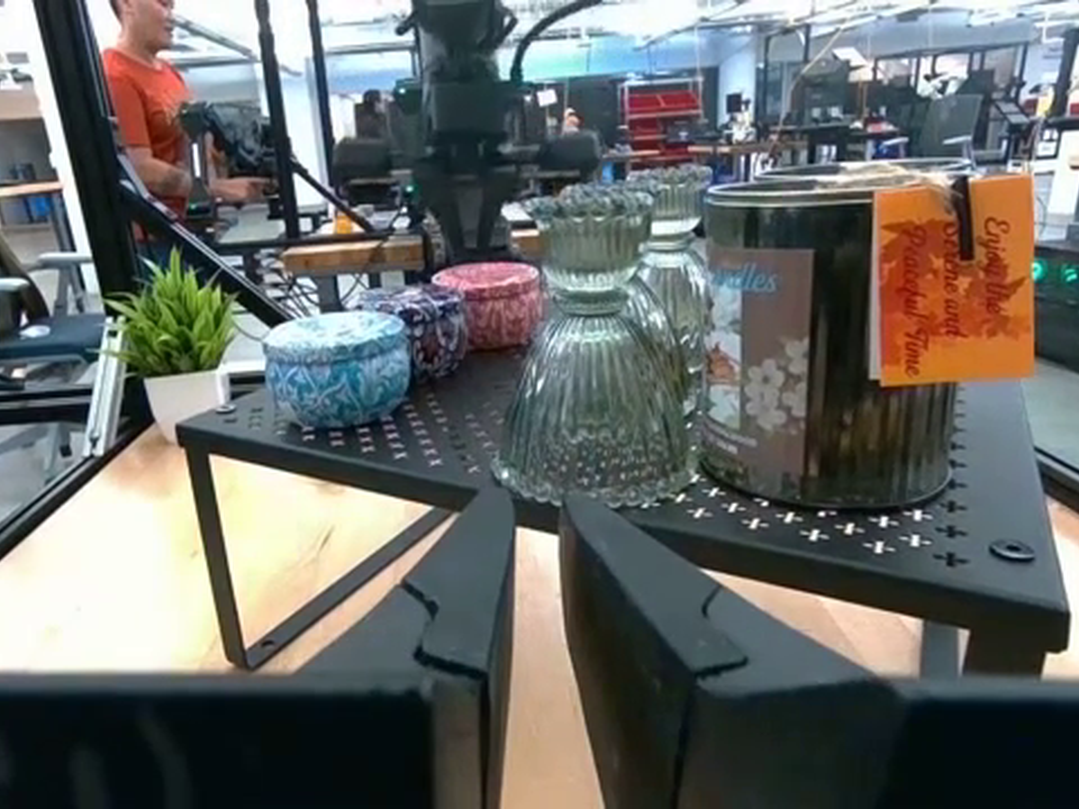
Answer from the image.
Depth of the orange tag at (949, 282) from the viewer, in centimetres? 18.0 centimetres
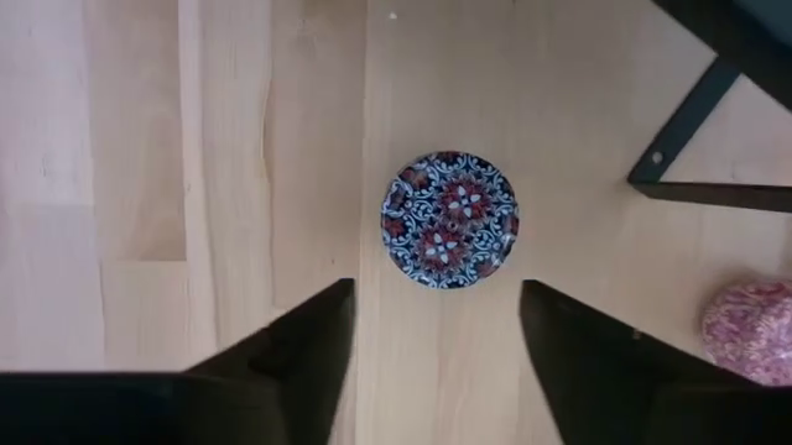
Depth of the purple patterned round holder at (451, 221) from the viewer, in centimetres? 17.5 centimetres
